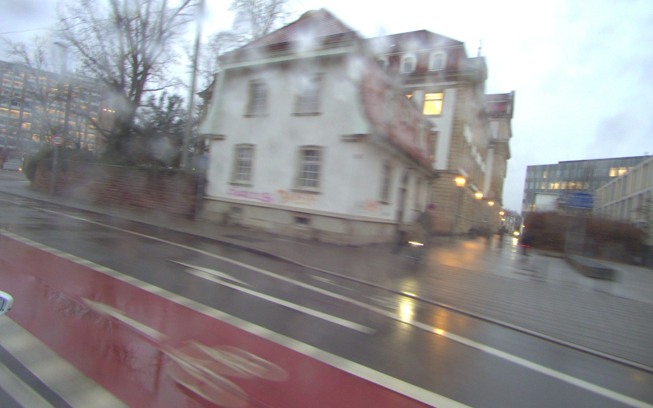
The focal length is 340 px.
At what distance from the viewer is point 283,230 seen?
14.9m

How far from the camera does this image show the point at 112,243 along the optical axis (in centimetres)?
858

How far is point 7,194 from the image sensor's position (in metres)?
18.2

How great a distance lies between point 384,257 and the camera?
452 inches

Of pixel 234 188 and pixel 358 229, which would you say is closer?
pixel 358 229

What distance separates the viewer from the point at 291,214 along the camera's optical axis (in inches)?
578

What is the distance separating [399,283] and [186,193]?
12.9m

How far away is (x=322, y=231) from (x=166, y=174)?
31.5 feet

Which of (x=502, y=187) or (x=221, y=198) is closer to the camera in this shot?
(x=221, y=198)

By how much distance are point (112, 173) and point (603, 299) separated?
78.6 ft

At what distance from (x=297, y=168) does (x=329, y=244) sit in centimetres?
366

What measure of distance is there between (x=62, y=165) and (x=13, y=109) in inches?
250

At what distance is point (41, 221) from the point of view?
1897 cm

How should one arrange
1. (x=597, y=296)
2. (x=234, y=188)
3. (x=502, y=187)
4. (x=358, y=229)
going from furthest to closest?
(x=502, y=187)
(x=234, y=188)
(x=358, y=229)
(x=597, y=296)

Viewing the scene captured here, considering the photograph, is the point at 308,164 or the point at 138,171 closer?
the point at 308,164

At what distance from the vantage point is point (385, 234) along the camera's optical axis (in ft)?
53.6

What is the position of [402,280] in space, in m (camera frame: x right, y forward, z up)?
(1.88, 8.53, -1.65)

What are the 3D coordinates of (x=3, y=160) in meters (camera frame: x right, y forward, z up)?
(-17.33, 17.91, 2.71)

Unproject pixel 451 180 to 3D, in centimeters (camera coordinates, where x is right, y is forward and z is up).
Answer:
(1171, 3184, 304)

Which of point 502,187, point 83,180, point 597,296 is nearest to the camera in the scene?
point 597,296

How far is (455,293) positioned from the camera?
7728 mm

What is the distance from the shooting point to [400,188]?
17727 mm

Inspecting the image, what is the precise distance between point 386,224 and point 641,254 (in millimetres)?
25357
